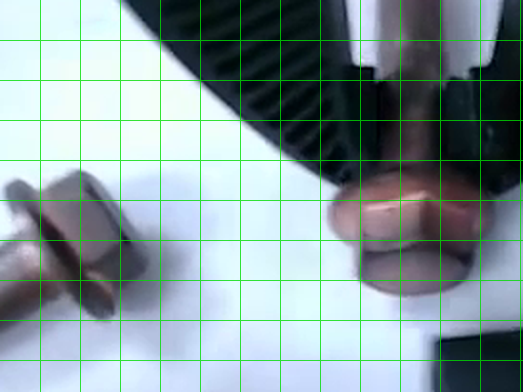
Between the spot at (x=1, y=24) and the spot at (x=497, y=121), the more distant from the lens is the spot at (x=1, y=24).
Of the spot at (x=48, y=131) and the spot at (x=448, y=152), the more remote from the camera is the spot at (x=48, y=131).
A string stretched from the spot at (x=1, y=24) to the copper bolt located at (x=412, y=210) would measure 3 inches.
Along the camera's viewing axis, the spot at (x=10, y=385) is 5 inches out.
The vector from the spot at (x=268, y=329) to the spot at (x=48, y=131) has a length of 2 inches.
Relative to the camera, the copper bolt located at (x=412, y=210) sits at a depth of 4 inches.
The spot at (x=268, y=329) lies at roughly 5 inches from the camera.
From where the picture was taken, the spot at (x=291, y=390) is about 5 inches away.
